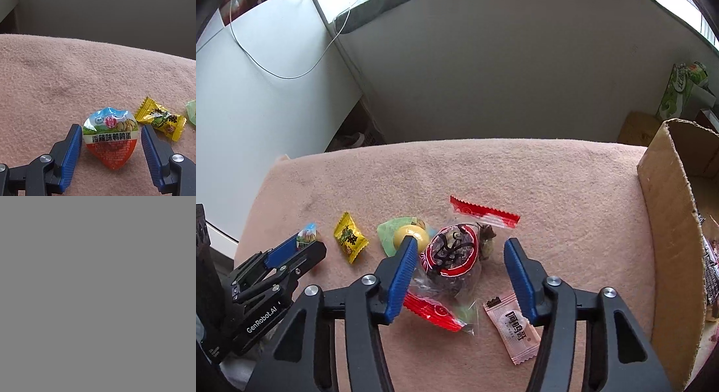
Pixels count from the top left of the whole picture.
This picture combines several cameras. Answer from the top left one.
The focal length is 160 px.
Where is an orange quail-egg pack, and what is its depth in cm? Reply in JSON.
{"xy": [111, 142], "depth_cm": 11.1}
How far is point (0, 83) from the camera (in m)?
0.133
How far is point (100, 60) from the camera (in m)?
0.181
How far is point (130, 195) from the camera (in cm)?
10.1
